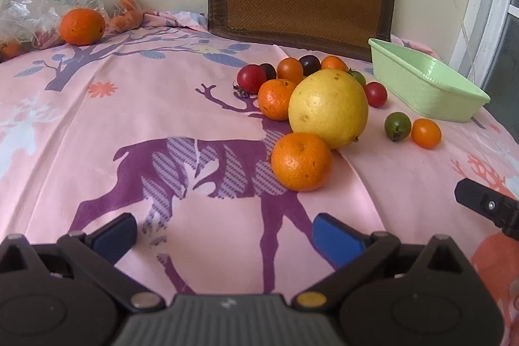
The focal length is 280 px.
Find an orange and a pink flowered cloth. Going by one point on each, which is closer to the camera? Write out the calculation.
Orange: pixel (301, 159), depth ≈ 16.8 cm
Pink flowered cloth: pixel (61, 139), depth ≈ 19.7 cm
Compare the depths: 16.8 < 19.7
Closer: orange
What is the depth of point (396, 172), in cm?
20.5
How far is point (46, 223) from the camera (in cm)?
14.0
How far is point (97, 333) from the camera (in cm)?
4.5
